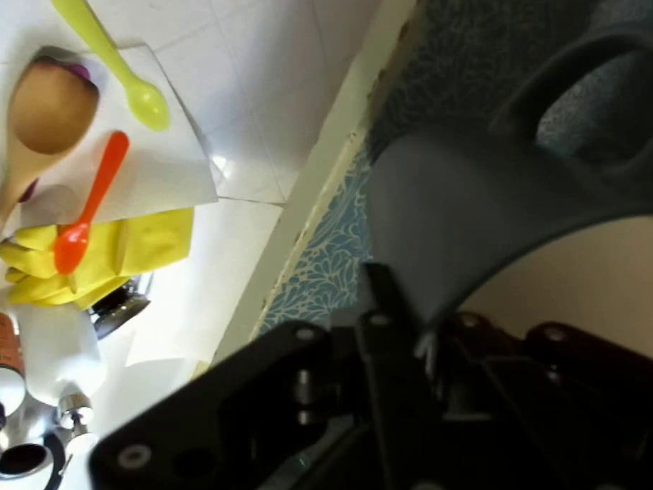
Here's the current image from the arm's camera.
What's the depth of pixel <236, 22> in this frame, in inches? Number only. -> 21.4
Pixel <191, 73> or pixel <177, 394>, farther from camera? -> pixel <191, 73>
Is pixel <468, 18> nearer to the camera than pixel <241, 306>, or the other way round? -> pixel <468, 18>
Roughly how far is pixel <184, 308> from pixel <595, 150> in the actual scene, in inches? Number only. -> 21.6
I want to know how far pixel <595, 150> is from the camera. [inches] Number only. -> 13.5
Find the distance between pixel <184, 308> and the camera. [inches] Number only. -> 28.4
